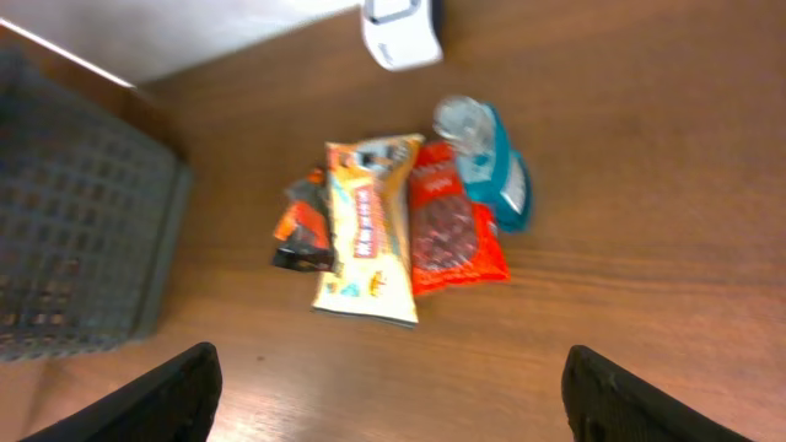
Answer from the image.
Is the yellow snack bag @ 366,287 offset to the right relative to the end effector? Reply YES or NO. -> NO
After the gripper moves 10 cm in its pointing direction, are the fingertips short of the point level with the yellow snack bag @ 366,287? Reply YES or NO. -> YES
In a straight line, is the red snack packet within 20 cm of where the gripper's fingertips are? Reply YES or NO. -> NO
